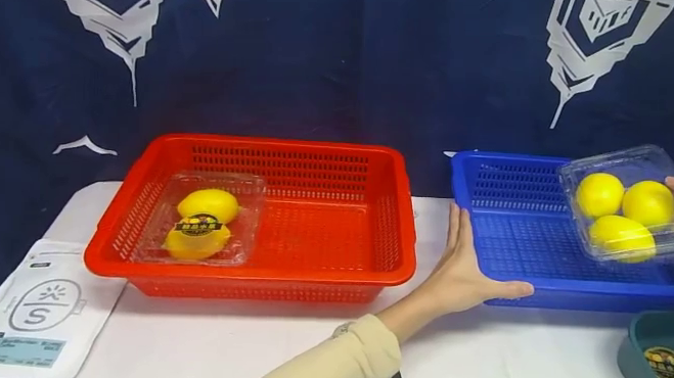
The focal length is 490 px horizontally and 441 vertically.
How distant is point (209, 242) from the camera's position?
0.613 m

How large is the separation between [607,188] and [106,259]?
58.3 cm

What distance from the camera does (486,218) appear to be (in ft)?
2.397

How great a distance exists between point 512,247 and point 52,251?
61.7 cm

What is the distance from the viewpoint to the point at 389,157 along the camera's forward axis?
68.6 centimetres

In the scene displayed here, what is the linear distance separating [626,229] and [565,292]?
0.153m

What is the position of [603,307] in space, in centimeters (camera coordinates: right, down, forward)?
(35.2, 17.4, 61.8)

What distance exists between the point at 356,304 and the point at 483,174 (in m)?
0.300

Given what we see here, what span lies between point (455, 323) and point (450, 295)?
0.130m

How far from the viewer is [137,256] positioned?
0.595 metres

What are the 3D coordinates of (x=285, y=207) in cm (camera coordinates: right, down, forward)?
(-7.6, 3.1, 74.4)

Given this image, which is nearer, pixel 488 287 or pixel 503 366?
pixel 488 287

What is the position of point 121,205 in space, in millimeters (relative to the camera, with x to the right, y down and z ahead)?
(-246, 21, 590)

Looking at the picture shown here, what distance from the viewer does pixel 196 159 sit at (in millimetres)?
718

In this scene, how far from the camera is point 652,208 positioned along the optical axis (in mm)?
532

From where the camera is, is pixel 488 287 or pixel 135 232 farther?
pixel 135 232

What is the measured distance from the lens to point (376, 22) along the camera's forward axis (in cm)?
56.1

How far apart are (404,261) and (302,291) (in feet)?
0.431

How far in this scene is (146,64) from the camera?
620 millimetres

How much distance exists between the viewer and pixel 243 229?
632 mm
